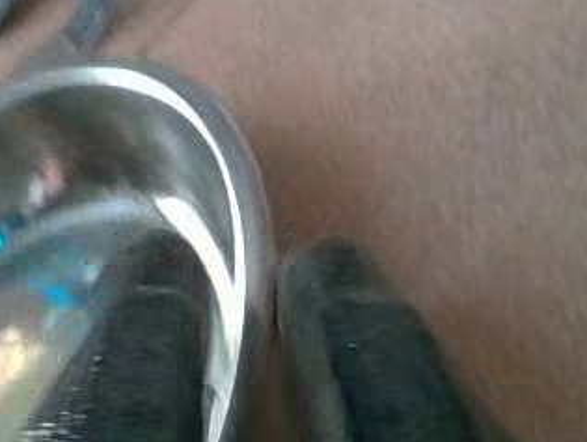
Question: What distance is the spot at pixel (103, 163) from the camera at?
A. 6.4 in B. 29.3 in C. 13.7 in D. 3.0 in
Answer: A

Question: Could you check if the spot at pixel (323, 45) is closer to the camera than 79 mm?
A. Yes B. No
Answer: B

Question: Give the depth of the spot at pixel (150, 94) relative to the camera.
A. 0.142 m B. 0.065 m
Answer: A

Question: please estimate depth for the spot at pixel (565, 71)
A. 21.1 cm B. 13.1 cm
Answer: B

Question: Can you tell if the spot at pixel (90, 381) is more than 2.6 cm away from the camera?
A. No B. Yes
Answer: B

